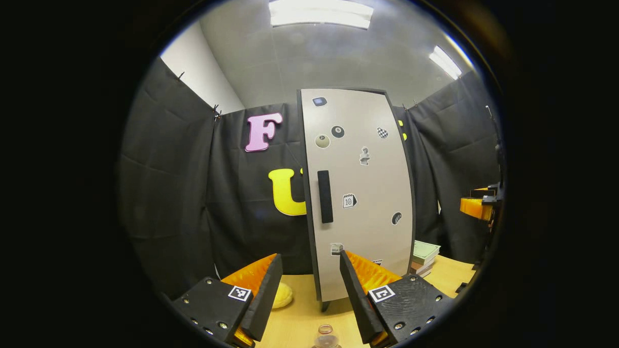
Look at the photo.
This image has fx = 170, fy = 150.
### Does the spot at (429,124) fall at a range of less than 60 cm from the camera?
no

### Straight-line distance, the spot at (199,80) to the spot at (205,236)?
It comes to 206.6 cm.

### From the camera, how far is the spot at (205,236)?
Its depth is about 83.3 cm.

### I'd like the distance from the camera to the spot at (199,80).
Somewhere near 138.4 cm.

